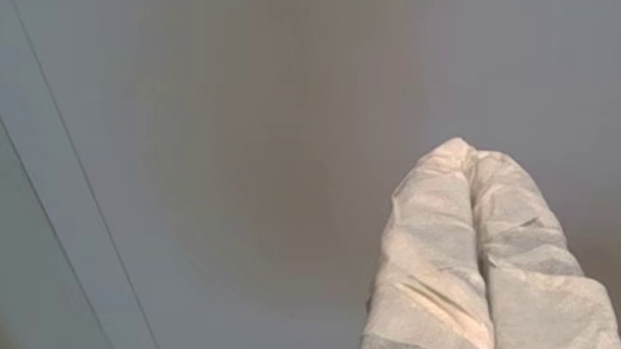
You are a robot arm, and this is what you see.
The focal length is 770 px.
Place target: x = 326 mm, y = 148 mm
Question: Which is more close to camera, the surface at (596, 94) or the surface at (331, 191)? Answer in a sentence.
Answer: The surface at (596, 94) is the nearer one.

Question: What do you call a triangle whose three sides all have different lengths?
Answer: It is called a scalene triangle.

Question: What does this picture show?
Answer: A pair of pale, crinkly-covered gripper fingers is held in front of a smooth grey surface with a brownish blur and thin dark lines on the left.

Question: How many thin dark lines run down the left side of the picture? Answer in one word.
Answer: Two

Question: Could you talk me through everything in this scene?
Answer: Two pale, wrinkled, wrapped-looking fingers reach in from the lower right, pressed close together. Behind them is a smooth, plain grey surface with a blurry brownish patch in the middle. Thin dark lines run diagonally down the left side.

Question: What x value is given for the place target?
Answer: 326 mm

